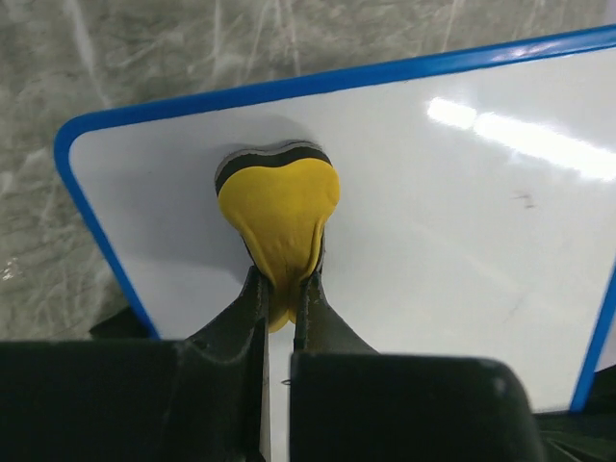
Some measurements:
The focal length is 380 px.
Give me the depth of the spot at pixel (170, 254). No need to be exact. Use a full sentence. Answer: The spot at pixel (170, 254) appears at a camera distance of 0.16 meters.
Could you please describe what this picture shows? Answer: A dark gripper is holding a yellow and black object against a white board with a blue border, which lies on a grey, marbled surface.
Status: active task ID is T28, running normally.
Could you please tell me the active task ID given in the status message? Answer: T28
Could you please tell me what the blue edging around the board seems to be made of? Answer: It seems to be plastic.
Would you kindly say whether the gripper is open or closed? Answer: Closed on an object.
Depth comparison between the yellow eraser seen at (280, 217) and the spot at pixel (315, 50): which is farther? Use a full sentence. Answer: Seen from the camera, of the yellow eraser seen at (280, 217) and the spot at pixel (315, 50) the further one is the spot at pixel (315, 50).
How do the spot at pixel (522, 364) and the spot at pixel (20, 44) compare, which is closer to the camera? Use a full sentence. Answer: Between the spot at pixel (522, 364) and the spot at pixel (20, 44), the one more in the foreground is the spot at pixel (20, 44).
